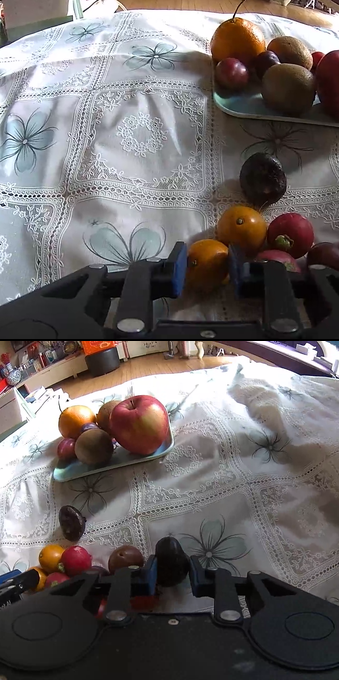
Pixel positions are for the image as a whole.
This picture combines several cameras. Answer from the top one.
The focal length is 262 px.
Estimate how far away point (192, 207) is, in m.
0.221
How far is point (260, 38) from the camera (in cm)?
28.1
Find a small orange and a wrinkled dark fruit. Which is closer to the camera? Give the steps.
Small orange: pixel (206, 264), depth ~ 16.9 cm
Wrinkled dark fruit: pixel (263, 178), depth ~ 22.0 cm
Depths: 16.9 < 22.0
Answer: small orange
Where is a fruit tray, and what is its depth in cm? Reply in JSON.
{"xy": [243, 105], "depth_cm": 26.9}
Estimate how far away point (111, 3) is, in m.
0.831
